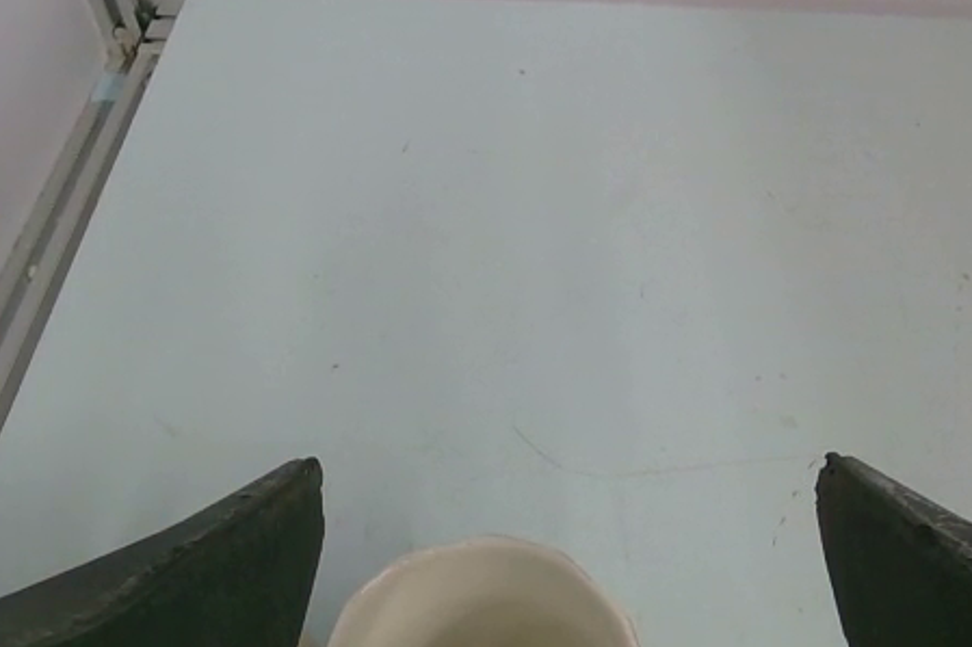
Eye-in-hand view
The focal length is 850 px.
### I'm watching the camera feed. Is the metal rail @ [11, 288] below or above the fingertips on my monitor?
above

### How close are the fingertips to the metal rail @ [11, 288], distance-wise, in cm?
43.8 centimetres

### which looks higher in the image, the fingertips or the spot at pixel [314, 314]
the spot at pixel [314, 314]

